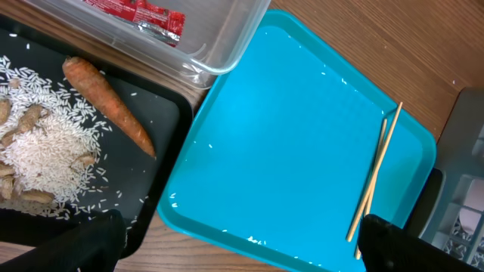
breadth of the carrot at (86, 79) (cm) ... 2.3
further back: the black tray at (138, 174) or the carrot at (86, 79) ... black tray
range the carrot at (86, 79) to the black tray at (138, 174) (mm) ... 114
